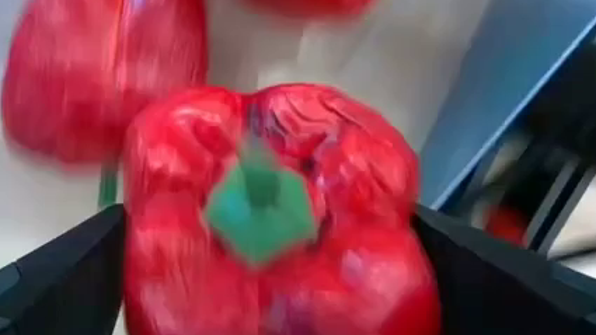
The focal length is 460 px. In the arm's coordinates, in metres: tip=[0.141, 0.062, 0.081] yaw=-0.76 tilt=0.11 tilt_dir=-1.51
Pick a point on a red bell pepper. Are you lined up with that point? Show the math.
Red bell pepper: at (276, 238)
Going straight down, the gripper lands at: (275, 231)
Offset right in the picture ≈ -0.004 m
Offset up in the picture ≈ 0.013 m
Picture right, in the arm's axes = (cos(yaw), sin(yaw)) = (cos(-0.76), sin(-0.76)) = (0.725, -0.689)
Picture up, in the arm's axes = (-sin(yaw), cos(yaw)) = (0.689, 0.725)
Move = offset right × picture right + offset up × picture up = -0.004 × (0.725, -0.689) + 0.013 × (0.689, 0.725) = (0.006, 0.012) m
Target = tip + move = (0.141, 0.062) + (0.006, 0.012) = (0.147, 0.074) m
Distance to move = √(0.006² + 0.012²) = 0.013 m
Lined up (within 0.02 m)? 0.013 < 0.02, so yes
